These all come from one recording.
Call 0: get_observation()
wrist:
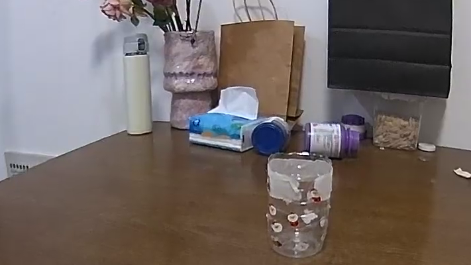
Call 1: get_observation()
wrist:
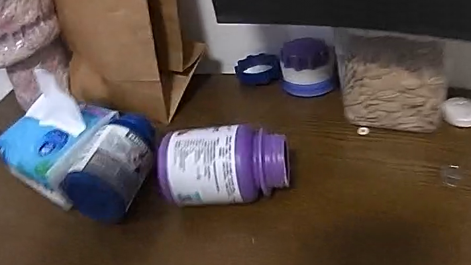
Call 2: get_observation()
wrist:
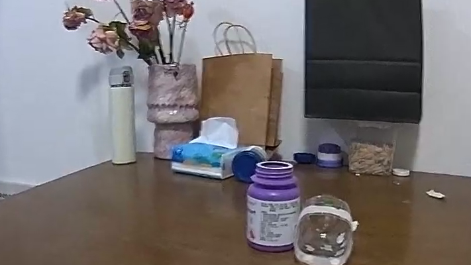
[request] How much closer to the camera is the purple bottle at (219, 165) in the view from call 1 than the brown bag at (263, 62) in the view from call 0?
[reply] 57.5 cm
